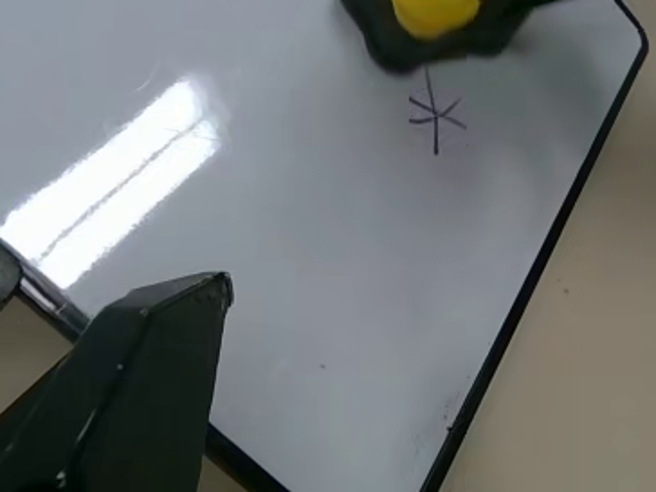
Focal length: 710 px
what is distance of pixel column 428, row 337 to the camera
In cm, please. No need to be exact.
20 centimetres.

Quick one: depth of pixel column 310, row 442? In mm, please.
174 millimetres.

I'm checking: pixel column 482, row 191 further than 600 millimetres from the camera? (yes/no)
No.

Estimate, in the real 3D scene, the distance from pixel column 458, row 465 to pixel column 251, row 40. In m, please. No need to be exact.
0.13 metres.

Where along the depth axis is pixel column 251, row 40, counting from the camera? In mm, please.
207 millimetres.

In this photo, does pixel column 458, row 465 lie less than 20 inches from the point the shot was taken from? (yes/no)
Yes.

